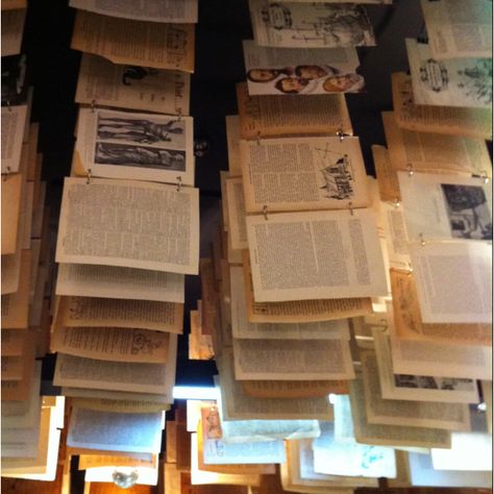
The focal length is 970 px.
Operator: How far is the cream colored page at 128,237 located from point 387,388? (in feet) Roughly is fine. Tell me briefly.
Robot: Looks like 2 feet.
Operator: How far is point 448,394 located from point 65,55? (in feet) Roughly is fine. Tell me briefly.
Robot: Looks like 3 feet.
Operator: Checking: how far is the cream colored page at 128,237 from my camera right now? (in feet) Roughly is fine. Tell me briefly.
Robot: 5 feet.
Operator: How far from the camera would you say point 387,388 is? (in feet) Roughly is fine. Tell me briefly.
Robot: It's about 6 feet away.
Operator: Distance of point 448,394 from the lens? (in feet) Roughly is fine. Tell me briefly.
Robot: Its depth is about 6 feet.
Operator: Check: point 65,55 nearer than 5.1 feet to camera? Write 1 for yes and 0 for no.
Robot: 0
